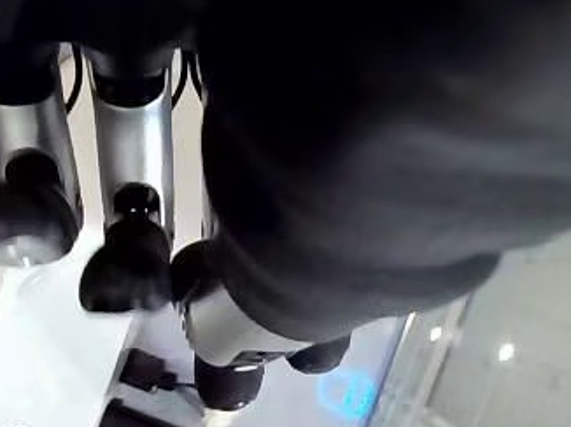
<question>Taking depth into account, what's the distance between the point at (302,221) and the point at (545,221)? Report lengths in cm.</question>
<answer>2.9 cm</answer>
<question>Could you tell me how far apart the point at (279,202) and the point at (556,65) really are? Report lengths in cm.</question>
<answer>3.6 cm</answer>
<question>camera to the point at (279,202) distance pls
Report lengths in cm.</question>
<answer>7.6 cm</answer>
<question>What distance is the point at (445,221) from the camera at? Report lengths in cm.</question>
<answer>7.1 cm</answer>
<question>Work out whether the point at (39,49) or the point at (288,405) is the more distant one.</question>
<answer>the point at (288,405)</answer>
<question>From the point at (288,405), how far is the point at (39,49)? Report lengths in cm.</question>
<answer>56.8 cm</answer>
